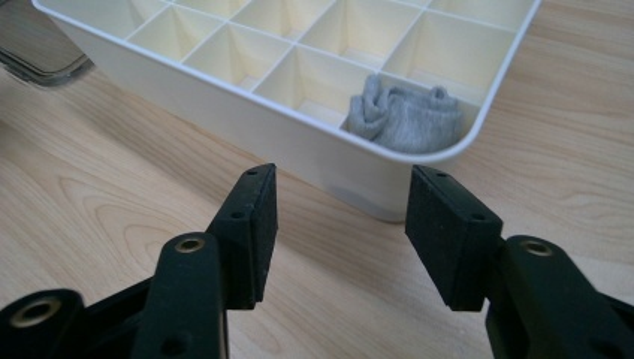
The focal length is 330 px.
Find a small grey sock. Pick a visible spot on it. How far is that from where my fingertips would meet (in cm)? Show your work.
Where the fingertips would meet: at (342, 198), depth ≈ 11.2 cm
Small grey sock: at (407, 118), depth ≈ 16.6 cm
Ahead = object depth − fingertip depth = 16.6 − 11.2 = 5.4 cm
Right of the fingertips ≈ 3.8 cm
Down from the fingertips ≈ -3.7 cm
Straight-line distance = √(ahead² + right² + down²) = √(5.4² + 3.8² + (-3.7)²) = 7.6 cm
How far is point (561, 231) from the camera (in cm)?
17.4
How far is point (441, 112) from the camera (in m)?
0.165
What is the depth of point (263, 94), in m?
0.195
